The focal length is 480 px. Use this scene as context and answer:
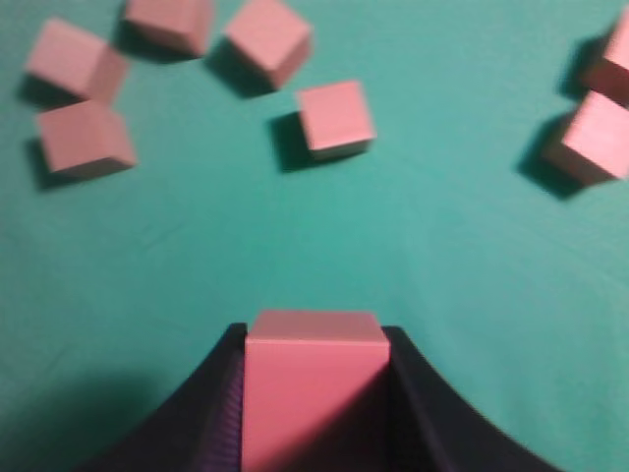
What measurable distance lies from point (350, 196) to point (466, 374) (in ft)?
0.37

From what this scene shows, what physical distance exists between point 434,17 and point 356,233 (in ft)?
0.42

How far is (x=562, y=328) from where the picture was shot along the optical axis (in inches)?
10.03

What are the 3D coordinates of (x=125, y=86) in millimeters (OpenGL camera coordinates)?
(-106, 73, -270)

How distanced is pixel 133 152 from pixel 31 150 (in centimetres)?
5.6

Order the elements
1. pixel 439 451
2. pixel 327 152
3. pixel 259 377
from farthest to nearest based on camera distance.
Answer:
pixel 327 152 > pixel 259 377 > pixel 439 451

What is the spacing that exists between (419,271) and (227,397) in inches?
7.22

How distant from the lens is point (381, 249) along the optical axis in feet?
0.86

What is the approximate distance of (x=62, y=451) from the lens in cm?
25.7

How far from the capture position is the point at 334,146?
0.785 ft

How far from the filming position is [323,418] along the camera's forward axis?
103 mm

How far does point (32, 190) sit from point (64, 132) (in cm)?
4.9

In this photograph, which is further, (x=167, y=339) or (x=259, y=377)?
(x=167, y=339)

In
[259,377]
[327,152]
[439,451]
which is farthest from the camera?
[327,152]

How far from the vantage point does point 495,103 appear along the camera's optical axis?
0.869 feet

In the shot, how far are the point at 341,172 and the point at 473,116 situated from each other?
0.08m

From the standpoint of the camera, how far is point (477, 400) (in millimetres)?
253

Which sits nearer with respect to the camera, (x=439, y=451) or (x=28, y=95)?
(x=439, y=451)

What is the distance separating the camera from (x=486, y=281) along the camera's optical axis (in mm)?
258

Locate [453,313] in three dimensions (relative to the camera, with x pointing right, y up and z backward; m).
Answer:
(0.073, -0.051, -0.257)

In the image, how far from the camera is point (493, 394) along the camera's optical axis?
0.25m

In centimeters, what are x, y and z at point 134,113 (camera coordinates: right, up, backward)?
(-10.1, 5.8, -26.9)
